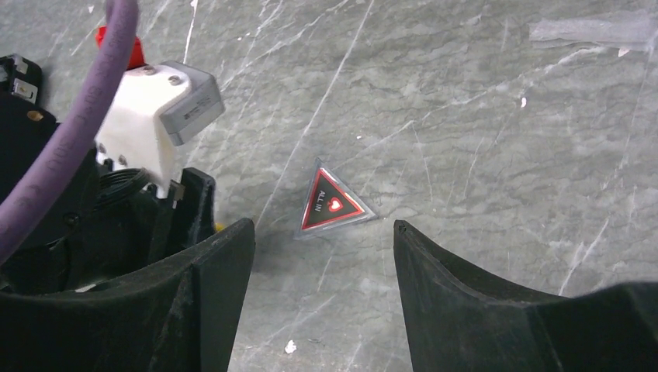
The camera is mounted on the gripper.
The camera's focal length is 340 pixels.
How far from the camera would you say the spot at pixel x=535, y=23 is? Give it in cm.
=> 26.3
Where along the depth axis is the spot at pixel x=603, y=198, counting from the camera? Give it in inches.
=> 8.9
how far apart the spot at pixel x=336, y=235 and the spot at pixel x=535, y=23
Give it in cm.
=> 23.1
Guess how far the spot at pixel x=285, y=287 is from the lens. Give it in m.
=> 0.282
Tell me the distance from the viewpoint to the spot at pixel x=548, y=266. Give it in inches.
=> 8.9
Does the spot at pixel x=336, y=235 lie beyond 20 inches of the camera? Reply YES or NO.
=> NO
